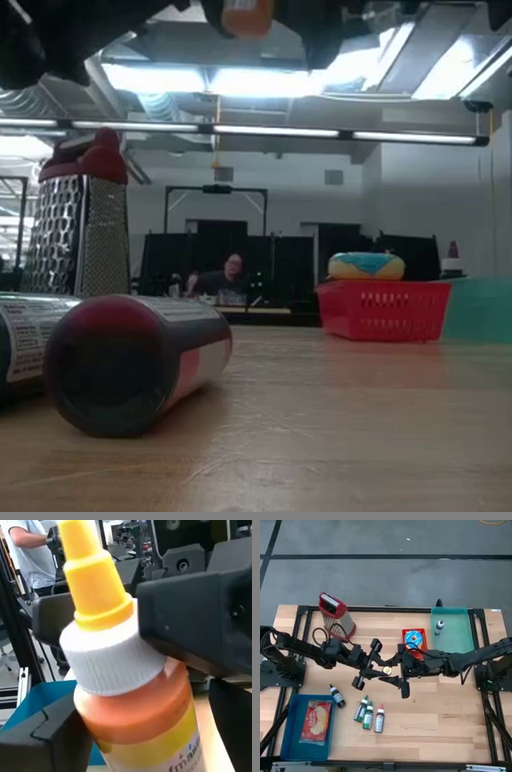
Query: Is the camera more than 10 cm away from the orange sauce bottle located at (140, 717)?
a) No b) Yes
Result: a) No
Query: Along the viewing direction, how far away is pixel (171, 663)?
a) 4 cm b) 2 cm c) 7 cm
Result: c) 7 cm
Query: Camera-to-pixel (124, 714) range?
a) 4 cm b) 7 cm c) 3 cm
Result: b) 7 cm
